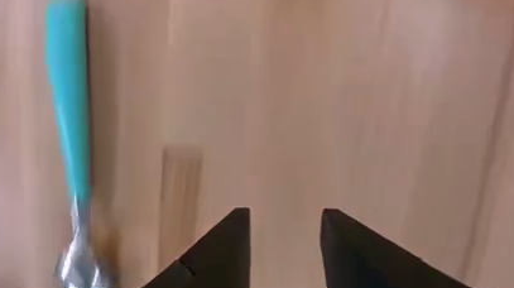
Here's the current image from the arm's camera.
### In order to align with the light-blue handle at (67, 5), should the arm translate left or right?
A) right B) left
B) left

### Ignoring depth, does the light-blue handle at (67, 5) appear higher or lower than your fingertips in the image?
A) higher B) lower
A) higher

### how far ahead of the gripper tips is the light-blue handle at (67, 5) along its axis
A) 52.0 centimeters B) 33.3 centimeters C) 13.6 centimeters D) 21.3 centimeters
C) 13.6 centimeters

